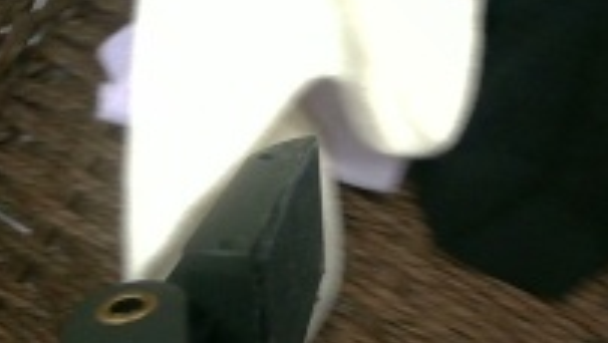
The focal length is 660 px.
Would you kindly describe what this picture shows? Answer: A dark gripper reaches in from the bottom edge against a bright white, cloth-like item, with some pale lilac material behind it, a black item on the right and a brown textured surface below.
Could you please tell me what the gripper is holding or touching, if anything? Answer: The gripper appears to be touching a white, cloth-like item.
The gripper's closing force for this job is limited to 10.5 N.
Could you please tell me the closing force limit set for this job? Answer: 10.5 N
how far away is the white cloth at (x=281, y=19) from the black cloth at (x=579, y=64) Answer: 7.4 cm
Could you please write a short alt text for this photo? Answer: A blurry close-up of a dark gripper by bright white fabric, with a black item and a brown textured surface around it.
